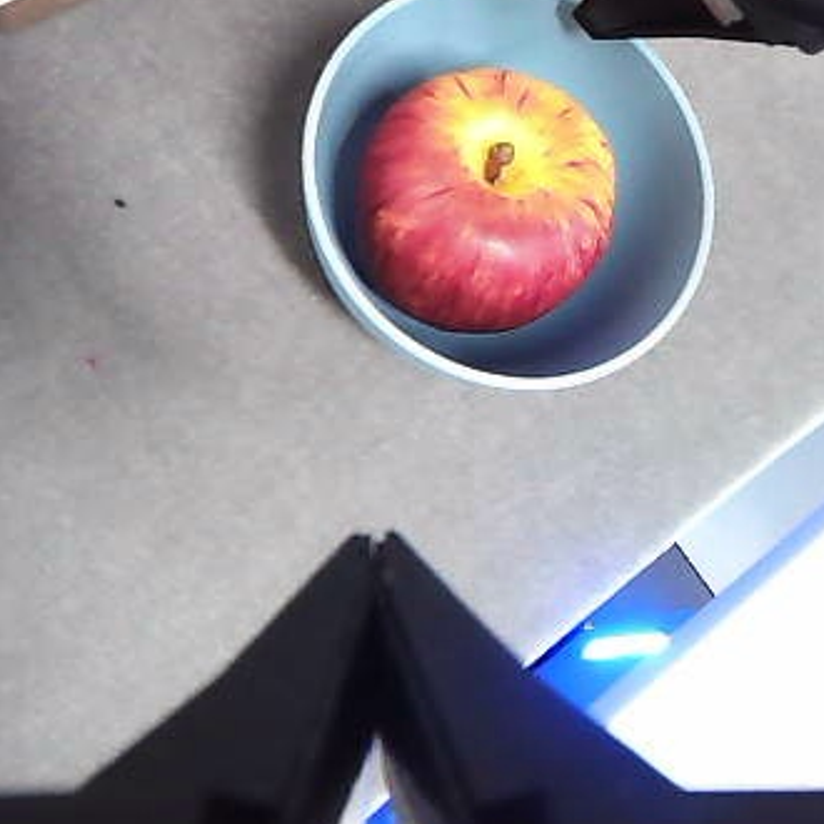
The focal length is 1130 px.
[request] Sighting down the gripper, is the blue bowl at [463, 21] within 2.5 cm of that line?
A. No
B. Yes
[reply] A
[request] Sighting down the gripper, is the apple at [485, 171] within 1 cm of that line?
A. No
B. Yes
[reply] A
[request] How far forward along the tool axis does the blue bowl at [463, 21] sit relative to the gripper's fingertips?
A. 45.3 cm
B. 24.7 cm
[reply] B
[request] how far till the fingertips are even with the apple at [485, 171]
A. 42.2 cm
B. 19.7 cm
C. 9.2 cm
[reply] B
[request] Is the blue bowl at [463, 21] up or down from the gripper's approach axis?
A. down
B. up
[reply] B
